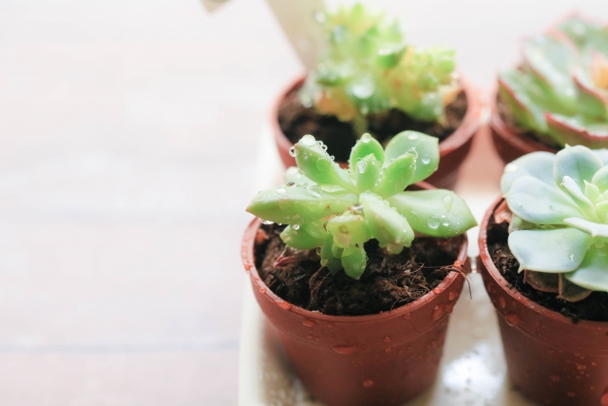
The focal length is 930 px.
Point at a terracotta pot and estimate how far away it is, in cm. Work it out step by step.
Position in the image: (446, 146)
Opposite edges: (272, 127), (471, 143)
Apparent span = sqrt((471 - 272)^2 + (143 - 127)^2) = 200 px
Actual span ≈ 6.2 cm
Distance = focal length * actual span / apparent span = 930 * 6.2 / 200 = 28.8 cm
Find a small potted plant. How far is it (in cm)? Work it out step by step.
Position in the image: (555, 93)
Opposite edges: (507, 162), (598, 25)
Apparent span = sqrt((598 - 507)^2 + (162 - 25)^2) = 164 px
Actual span ≈ 5.1 cm
Distance = focal length * actual span / apparent span = 930 * 5.1 / 164 = 28.9 cm
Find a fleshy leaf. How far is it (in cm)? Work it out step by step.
Position in the image: (299, 204)
Opposite edges: (247, 207), (356, 201)
Apparent span = sqrt((356 - 247)^2 + (207 - 201)^2) = 109 px
Actual span ≈ 2.6 cm
Distance = focal length * actual span / apparent span = 930 * 2.6 / 109 = 22.2 cm
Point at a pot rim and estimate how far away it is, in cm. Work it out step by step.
Position in the image: (341, 319)
Opposite edges: (250, 277), (463, 277)
Apparent span = 463 - 250 = 213 px
Actual span ≈ 5.3 cm
Distance = focal length * actual span / apparent span = 930 * 5.3 / 213 = 23.1 cm
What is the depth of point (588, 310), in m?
0.219
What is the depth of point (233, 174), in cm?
36.2
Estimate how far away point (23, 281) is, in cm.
32.0
